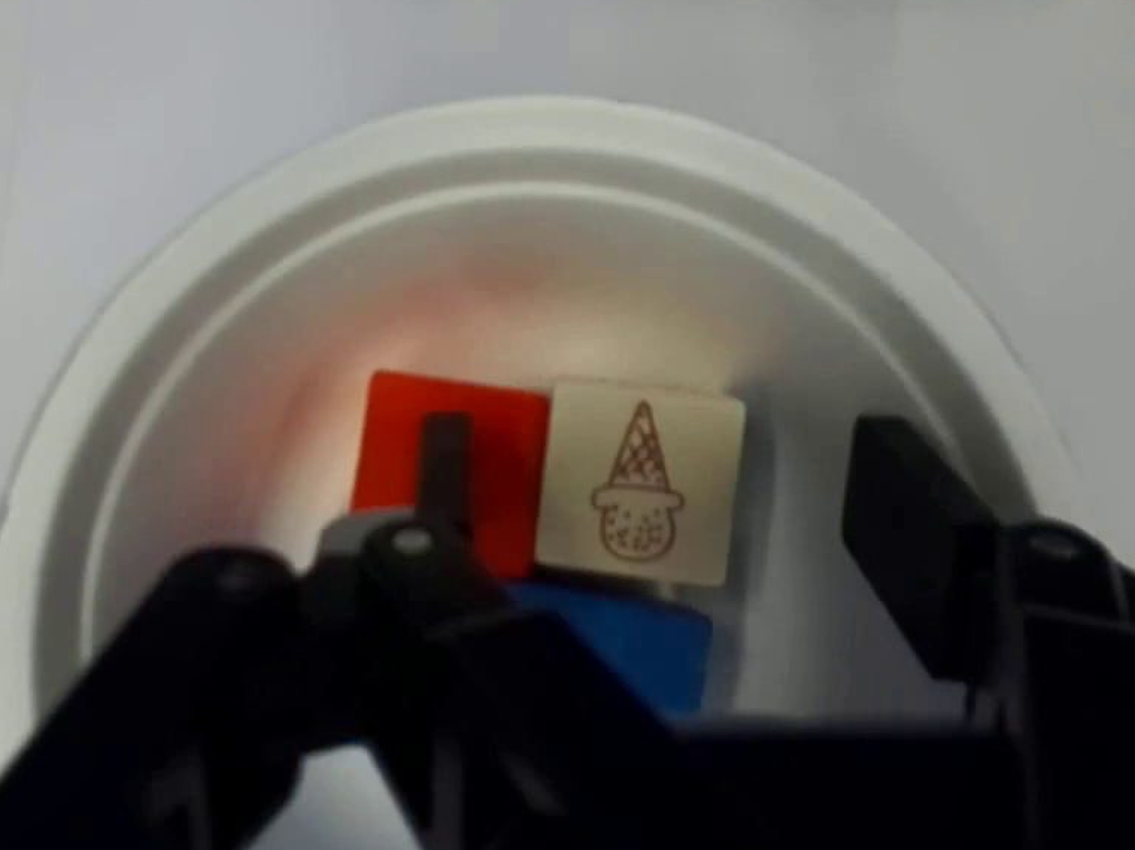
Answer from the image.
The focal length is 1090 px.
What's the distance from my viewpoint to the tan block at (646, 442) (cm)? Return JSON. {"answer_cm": 18.4}
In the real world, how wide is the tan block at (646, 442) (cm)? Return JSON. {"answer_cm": 3.2}
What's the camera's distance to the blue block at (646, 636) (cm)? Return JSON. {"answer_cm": 17.8}
